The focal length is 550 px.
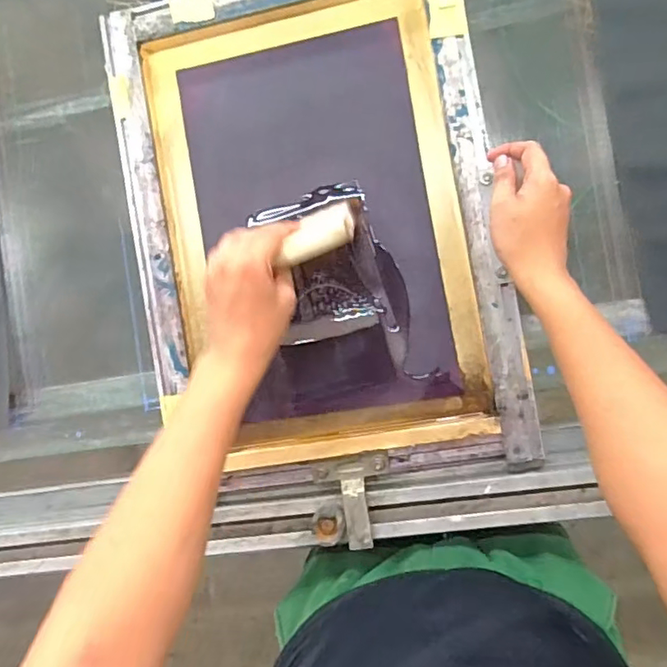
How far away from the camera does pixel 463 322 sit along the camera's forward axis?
0.580 meters

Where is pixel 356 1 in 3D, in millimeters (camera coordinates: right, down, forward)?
(25, -354, 564)

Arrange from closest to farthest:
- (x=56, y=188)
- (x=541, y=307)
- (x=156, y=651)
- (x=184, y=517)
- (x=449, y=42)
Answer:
(x=156, y=651) < (x=184, y=517) < (x=541, y=307) < (x=449, y=42) < (x=56, y=188)

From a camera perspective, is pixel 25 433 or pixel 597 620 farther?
pixel 25 433

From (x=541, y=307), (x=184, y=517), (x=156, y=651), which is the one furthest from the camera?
(x=541, y=307)

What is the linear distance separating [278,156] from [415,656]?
486 mm

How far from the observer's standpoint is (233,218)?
60.7cm

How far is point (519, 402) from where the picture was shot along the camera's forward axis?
54.9 centimetres

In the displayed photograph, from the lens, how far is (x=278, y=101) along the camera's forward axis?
598 millimetres

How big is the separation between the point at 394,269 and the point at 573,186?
0.676ft

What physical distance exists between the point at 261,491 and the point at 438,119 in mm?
444

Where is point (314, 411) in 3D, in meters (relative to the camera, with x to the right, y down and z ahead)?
(-0.021, 0.087, 0.623)

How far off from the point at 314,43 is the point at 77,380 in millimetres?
492

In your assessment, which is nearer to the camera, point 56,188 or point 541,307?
point 541,307

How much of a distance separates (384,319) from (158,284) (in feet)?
0.826

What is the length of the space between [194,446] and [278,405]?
213mm

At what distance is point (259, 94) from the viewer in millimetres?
602

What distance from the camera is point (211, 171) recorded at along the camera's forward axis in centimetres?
61.1

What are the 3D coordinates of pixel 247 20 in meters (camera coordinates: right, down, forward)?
(-0.092, -0.339, 0.580)

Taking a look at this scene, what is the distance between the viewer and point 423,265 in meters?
0.586

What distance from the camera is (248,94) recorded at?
603 millimetres

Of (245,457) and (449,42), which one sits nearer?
(449,42)

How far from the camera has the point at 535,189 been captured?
0.466 meters
